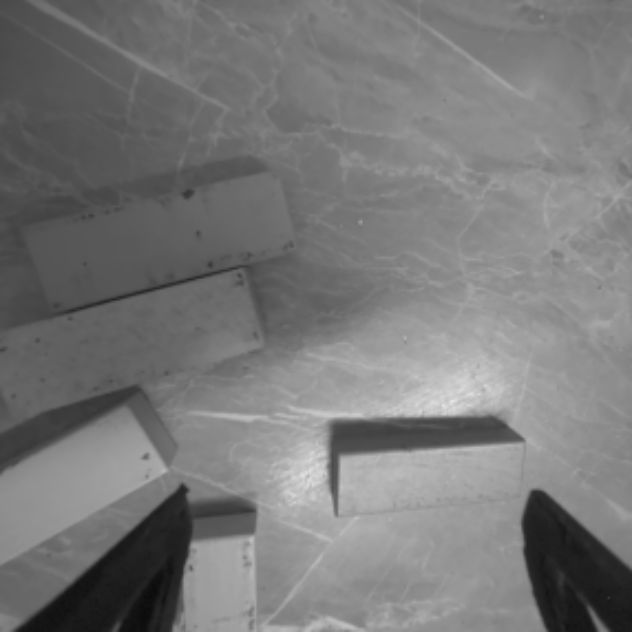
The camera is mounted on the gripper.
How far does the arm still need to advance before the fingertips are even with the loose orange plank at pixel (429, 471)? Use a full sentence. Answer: Moving straight along its axis, the tool tip reaches the level of the loose orange plank at pixel (429, 471) after 4.6 centimetres.
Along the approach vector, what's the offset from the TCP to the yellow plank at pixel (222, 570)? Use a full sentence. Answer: The yellow plank at pixel (222, 570) lies ahead of the gripper tips, along the gripper axis, by 2.1 centimetres.
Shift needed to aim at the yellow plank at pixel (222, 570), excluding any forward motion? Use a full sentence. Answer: The in-plane displacement between the gripper axis and the yellow plank at pixel (222, 570) amounts to 5.6 centimetres left and 6.3 centimetres down.
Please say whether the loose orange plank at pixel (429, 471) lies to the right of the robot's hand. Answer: yes
